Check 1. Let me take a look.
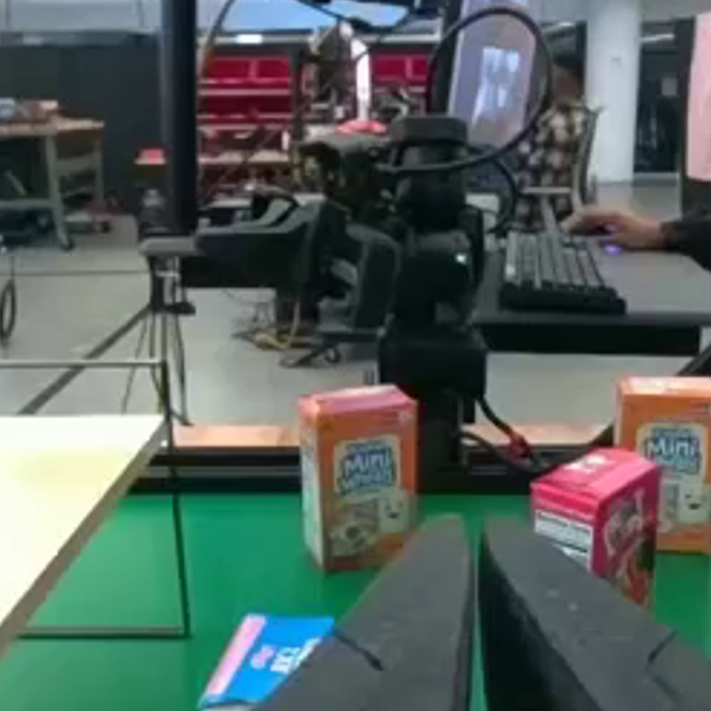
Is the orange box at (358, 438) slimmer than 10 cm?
yes
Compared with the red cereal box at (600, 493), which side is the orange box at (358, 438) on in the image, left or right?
left
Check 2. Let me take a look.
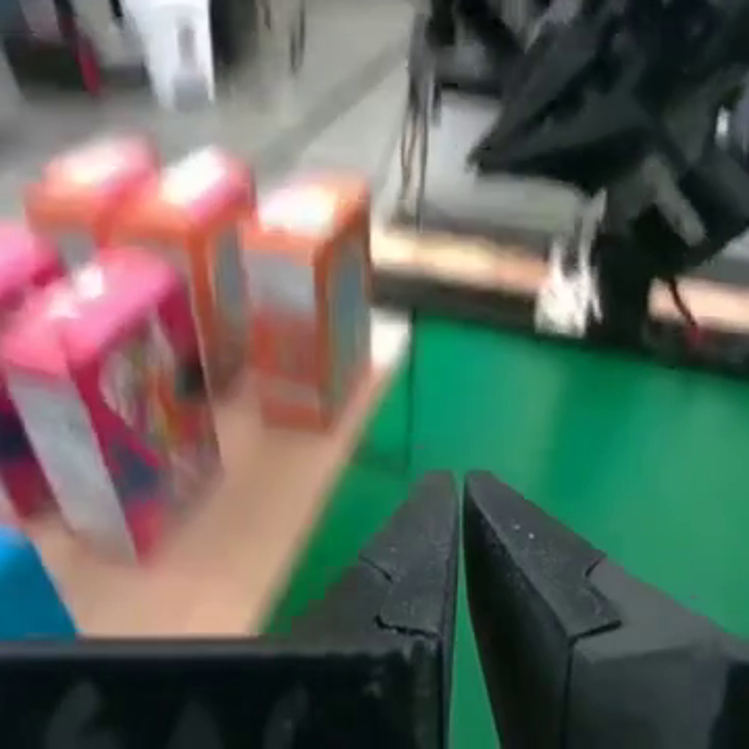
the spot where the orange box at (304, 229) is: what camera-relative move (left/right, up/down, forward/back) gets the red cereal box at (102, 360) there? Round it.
right 7 cm / up 6 cm / forward 7 cm
